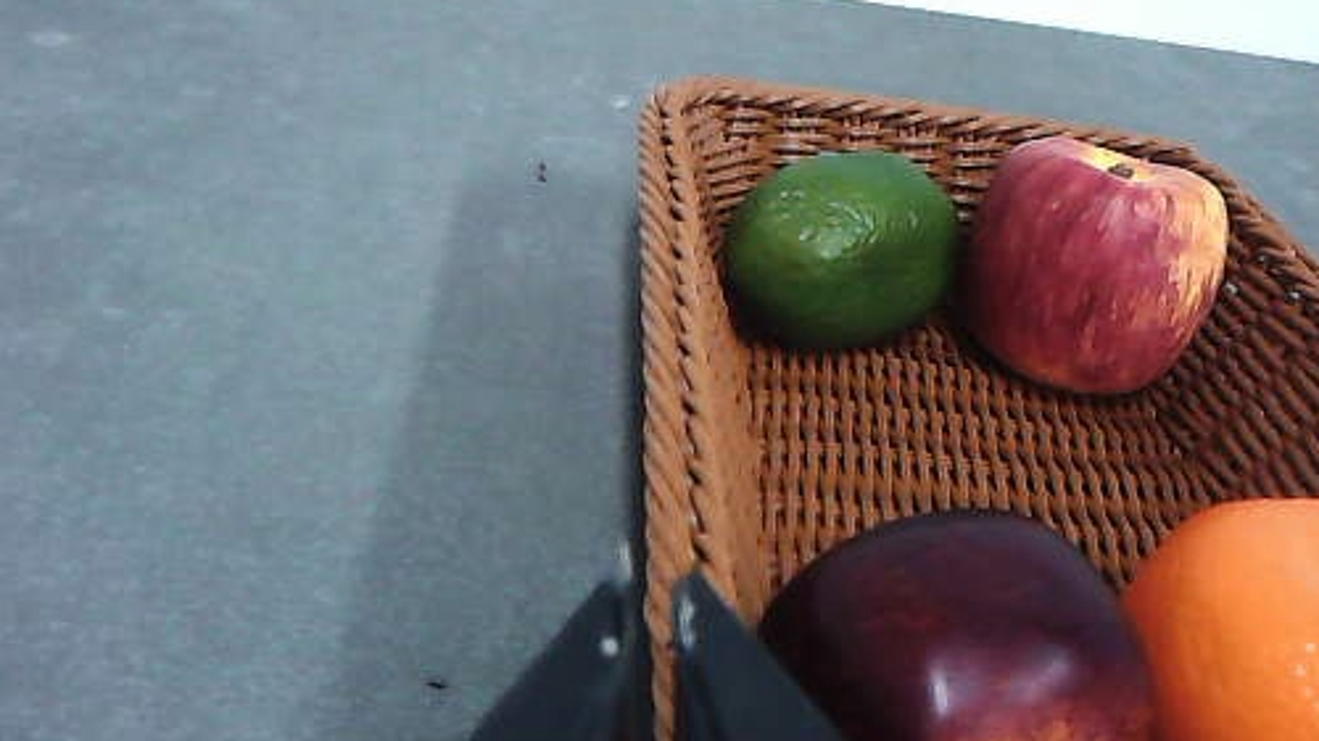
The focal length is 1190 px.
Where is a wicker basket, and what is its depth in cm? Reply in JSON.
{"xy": [779, 452], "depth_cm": 32.2}
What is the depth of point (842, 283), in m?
0.337
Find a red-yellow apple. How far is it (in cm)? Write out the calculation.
Location: (1096, 246)
Endpoints: (1060, 385), (1123, 156)
Size in the image = sqrt((1123 - 1060)^2 + (385 - 156)^2) = 238 px
Actual size ≈ 6.8 cm
Distance = focal length * actual size / size in the image = 1190 * 6.8 / 238 = 34.0 cm
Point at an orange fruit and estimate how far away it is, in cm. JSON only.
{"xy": [1307, 623], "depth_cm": 21.2}
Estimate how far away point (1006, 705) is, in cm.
19.1
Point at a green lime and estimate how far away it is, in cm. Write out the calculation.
Location: (845, 241)
Endpoints: (726, 249), (956, 249)
Size in the image = 956 - 726 = 230 px
Actual size ≈ 7.0 cm
Distance = focal length * actual size / size in the image = 1190 * 7.0 / 230 = 36.2 cm
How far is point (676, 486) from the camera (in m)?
0.224
